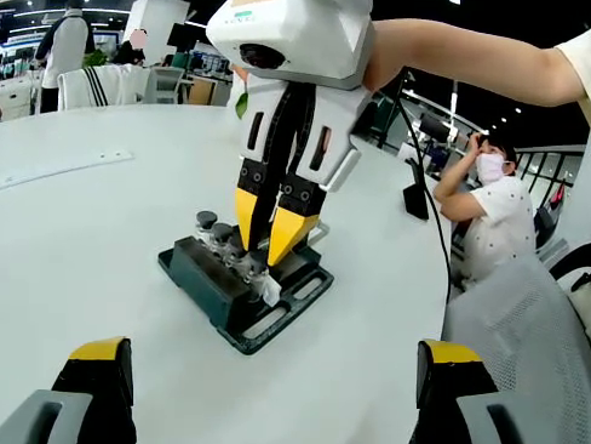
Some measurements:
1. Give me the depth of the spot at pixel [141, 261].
I'd say 0.229 m.
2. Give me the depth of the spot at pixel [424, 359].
I'd say 0.084 m.
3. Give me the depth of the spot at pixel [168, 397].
I'd say 0.129 m.
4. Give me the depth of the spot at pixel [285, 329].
I'd say 0.229 m.
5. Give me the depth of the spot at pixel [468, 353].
I'd say 0.077 m.
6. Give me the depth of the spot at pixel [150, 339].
I'd say 0.163 m.
